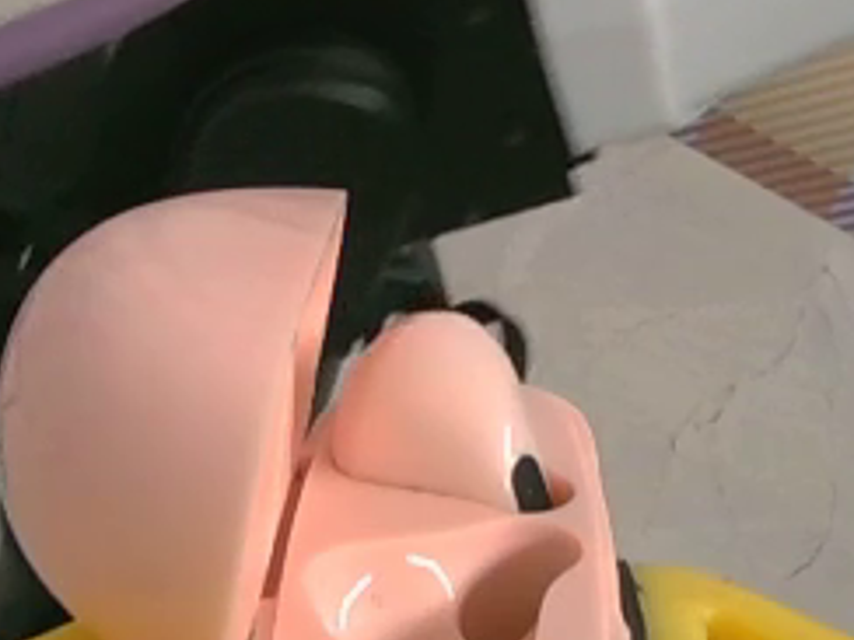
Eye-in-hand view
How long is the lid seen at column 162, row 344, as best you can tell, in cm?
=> 3.0 centimeters
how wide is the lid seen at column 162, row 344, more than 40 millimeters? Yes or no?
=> no
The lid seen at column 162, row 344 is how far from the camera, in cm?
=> 8.2 centimeters
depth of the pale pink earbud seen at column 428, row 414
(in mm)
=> 90 millimeters
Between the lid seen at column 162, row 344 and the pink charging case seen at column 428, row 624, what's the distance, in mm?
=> 23 millimeters
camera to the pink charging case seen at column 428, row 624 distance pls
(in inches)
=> 3.2 inches
